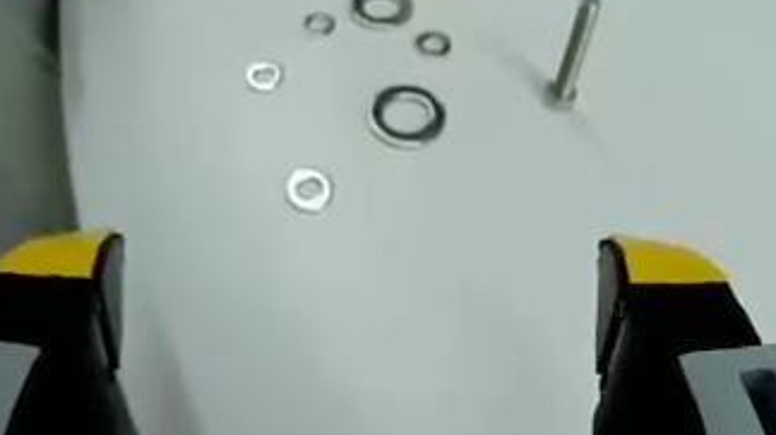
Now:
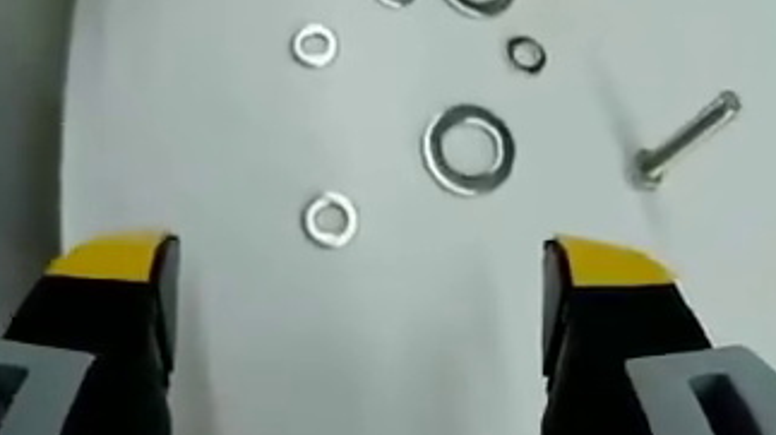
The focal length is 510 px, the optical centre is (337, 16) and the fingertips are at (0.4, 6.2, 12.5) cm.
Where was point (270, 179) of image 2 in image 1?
[252, 173]
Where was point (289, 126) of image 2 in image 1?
[258, 133]
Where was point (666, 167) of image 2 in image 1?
[572, 83]
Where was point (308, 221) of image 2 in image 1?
[291, 195]
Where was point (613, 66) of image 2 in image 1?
[509, 34]
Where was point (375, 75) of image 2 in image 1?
[317, 85]
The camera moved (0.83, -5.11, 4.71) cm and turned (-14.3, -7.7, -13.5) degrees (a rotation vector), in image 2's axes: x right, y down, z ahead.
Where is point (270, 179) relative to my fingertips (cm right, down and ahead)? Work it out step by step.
Same point in image 1: (252, 173)
Lens distortion: small
Without the rotation = (252, 173) rotated by (14.3, 7.7, 13.5) degrees = (305, 26)
Disparity in y = 26 - 179 = -153 px
Pixels from centre = 26 - 16 = 10 px
Depth = (focal length * move down - pixels from centre * move ahead) / disparity = (510 * (-5.11) - 10 * 4.71) / (-153) = (-2606.1 - 47.1) / (-153) = -2653.2 / (-153) = 17.3 cm
Right of the camera: about -2.4 cm
Down from the camera: about 5.8 cm
Offset = (right, down, depth) - fingertips = (-2.4, 5.8, 17.3) - (0.4, 6.2, 12.5) = (-2.8, -0.4, 4.8) cm
Is that point where the fingertips would close? no
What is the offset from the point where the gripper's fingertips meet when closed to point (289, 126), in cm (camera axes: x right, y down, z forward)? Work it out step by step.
Same point in image 1: (258, 133)
Lens distortion: small
Without the rotation = (258, 133) rotated by (14.3, 7.7, 13.5) degrees = (318, -9)
Disparity in y = -9 - 126 = -135 px
Pixels from centre = -9 - 16 = -25 px
Depth = (focal length * move down - pixels from centre * move ahead) / disparity = (510 * (-5.11) - (-25) * 4.71) / (-135) = (-2606.1 - (-117.75)) / (-135) = -2488.35 / (-135) = 18.4 cm
Right of the camera = (x - centre x) * depth / focal length = (289 - 337) * 18.4 / 510 = -1.7 cm
Down from the camera = (y - centre y) * depth / focal length = (126 - 16) * 18.4 / 510 = 4.0 cm
Offset = (right, down, depth) - fingertips = (-1.7, 4.0, 18.4) - (0.4, 6.2, 12.5) = (-2.1, -2.2, 5.9) cm
Is that point where the fingertips would close? no
